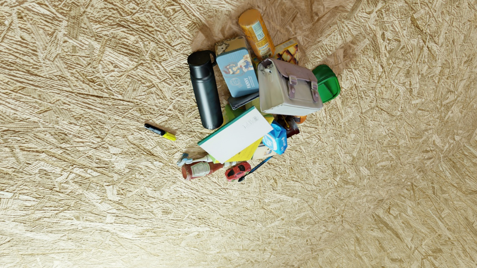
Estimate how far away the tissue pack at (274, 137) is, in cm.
121.7
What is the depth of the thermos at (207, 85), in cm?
95.0
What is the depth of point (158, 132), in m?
1.006
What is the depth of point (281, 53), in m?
0.990
